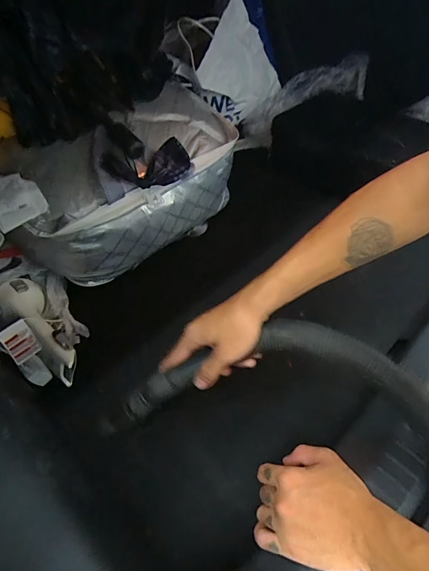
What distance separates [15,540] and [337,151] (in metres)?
1.053

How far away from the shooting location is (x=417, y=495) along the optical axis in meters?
0.349

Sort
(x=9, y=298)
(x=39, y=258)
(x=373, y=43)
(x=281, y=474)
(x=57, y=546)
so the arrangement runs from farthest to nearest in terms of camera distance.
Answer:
(x=373, y=43) > (x=39, y=258) > (x=9, y=298) > (x=281, y=474) > (x=57, y=546)

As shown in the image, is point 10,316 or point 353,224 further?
point 10,316

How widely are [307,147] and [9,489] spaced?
3.229 ft

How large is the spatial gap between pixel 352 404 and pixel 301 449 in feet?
0.669

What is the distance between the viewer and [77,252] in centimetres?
61.3

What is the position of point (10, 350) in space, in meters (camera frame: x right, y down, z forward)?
(-0.307, 0.099, 0.522)

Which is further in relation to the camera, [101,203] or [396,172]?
[101,203]

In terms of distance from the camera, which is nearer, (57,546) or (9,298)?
(57,546)

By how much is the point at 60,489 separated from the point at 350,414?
42.1 centimetres

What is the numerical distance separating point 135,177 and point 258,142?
573 mm

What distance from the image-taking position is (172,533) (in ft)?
1.390

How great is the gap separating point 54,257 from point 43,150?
18.0 cm

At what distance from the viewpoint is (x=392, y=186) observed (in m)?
0.355

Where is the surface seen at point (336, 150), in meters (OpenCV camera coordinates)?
(0.347, -0.382, 0.983)

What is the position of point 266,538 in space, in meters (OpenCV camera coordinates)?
(0.051, 0.252, 0.331)

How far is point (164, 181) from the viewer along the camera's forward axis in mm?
607

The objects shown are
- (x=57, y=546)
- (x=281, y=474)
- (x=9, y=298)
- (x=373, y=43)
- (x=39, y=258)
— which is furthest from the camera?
(x=373, y=43)

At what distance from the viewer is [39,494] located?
0.305m

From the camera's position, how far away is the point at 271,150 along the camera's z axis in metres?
0.957

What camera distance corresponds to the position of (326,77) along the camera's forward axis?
3.234ft

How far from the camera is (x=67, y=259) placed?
2.075 ft
